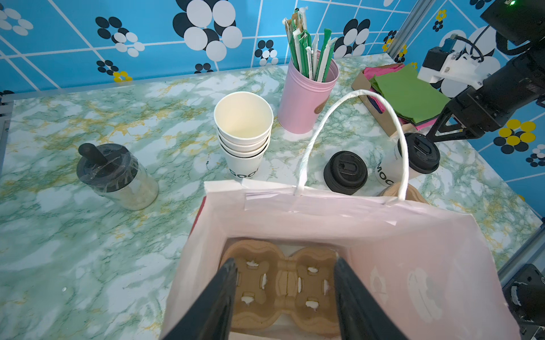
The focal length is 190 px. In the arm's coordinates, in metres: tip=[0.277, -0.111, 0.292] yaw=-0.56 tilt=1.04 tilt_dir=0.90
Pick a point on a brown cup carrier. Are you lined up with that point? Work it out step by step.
Brown cup carrier: pixel (281, 284)
Spot straight below the gripper: (250, 281)
Gap right in the picture ~ 0.045 m
Gap up in the picture ~ -0.005 m
Picture right, in the arm's axes = (cos(yaw), sin(yaw)) = (cos(-0.56), sin(-0.56)) = (0.847, -0.531)
Picture up, in the arm's axes = (-sin(yaw), cos(yaw)) = (0.531, 0.847)
Move = gap right * picture right + gap up * picture up = 0.045 * (0.847, -0.531) + (-0.005) * (0.531, 0.847) = (0.035, -0.028) m
Goal = tip + move = (0.277, -0.111) + (0.035, -0.028) = (0.312, -0.139) m
Length of the move = sqrt(0.035**2 + (-0.028)**2) = 0.045 m
Lined up (within 0.02 m)? 0.045 >= 0.02, so no
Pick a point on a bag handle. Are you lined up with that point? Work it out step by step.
Bag handle: pixel (402, 190)
Spot straight below the gripper: (250, 281)
Gap right in the picture ~ 0.088 m
Gap up in the picture ~ 0.046 m
Picture right, in the arm's axes = (cos(yaw), sin(yaw)) = (cos(-0.56), sin(-0.56)) = (0.847, -0.531)
Picture up, in the arm's axes = (-sin(yaw), cos(yaw)) = (0.531, 0.847)
Move = gap right * picture right + gap up * picture up = 0.088 * (0.847, -0.531) + 0.046 * (0.531, 0.847) = (0.099, -0.008) m
Goal = tip + move = (0.277, -0.111) + (0.099, -0.008) = (0.376, -0.119) m
Length of the move = sqrt(0.099**2 + (-0.008)**2) = 0.099 m
Lined up (within 0.02 m)? 0.099 >= 0.02, so no
